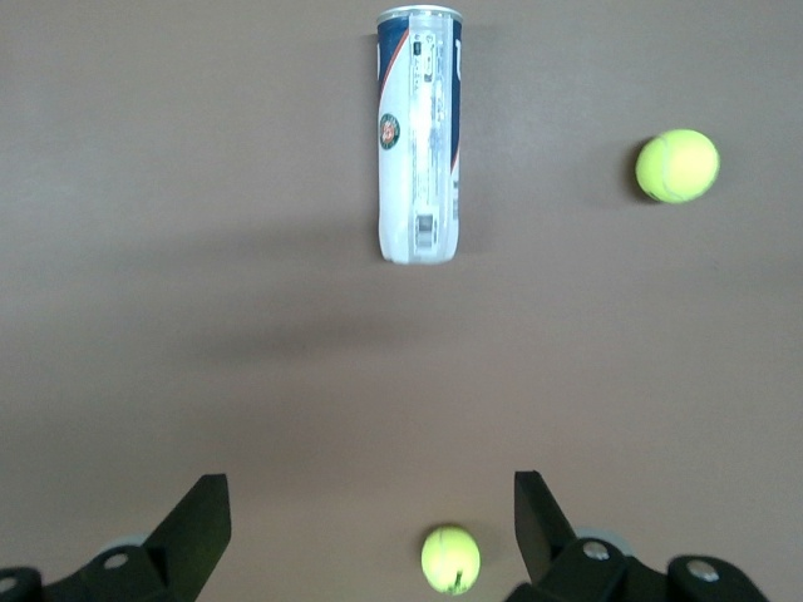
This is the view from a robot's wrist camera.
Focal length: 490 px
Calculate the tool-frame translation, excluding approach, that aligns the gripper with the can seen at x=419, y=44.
Right: 25mm, then up: 240mm

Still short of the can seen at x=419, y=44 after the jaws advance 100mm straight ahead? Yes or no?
Yes

